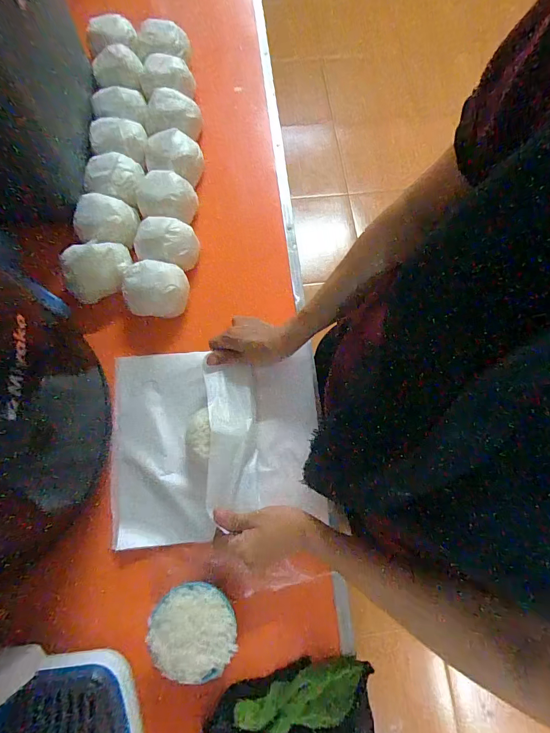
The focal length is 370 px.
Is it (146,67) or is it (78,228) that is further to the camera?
(146,67)

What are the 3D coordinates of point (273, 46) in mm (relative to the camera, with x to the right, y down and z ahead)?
(-3, -529, 610)

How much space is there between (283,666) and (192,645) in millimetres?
122

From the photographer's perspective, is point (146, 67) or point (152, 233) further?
point (146, 67)

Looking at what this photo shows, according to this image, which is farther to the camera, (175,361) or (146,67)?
(146,67)

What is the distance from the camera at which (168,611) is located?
392mm

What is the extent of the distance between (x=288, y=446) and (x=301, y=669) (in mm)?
251

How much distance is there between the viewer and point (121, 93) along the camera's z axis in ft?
1.943

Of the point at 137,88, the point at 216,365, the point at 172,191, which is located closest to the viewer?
the point at 216,365

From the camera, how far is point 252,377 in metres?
0.493

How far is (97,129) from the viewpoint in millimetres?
571

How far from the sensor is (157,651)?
38.1 cm

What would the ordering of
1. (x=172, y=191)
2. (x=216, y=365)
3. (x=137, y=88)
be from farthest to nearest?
1. (x=137, y=88)
2. (x=172, y=191)
3. (x=216, y=365)

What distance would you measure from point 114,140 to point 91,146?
36 mm

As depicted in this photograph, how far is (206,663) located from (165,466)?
0.213 metres

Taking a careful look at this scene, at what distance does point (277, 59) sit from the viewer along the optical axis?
25.27 inches

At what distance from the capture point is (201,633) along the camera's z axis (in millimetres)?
384

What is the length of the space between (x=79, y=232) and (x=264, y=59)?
48.4 cm

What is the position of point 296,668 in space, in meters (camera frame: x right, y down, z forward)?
(0.025, 0.349, 0.427)

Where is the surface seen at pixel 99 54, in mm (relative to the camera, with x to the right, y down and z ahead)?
(-283, -503, 595)

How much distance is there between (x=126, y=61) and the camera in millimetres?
599

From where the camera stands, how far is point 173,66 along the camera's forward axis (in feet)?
1.979

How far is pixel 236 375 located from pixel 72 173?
0.374m
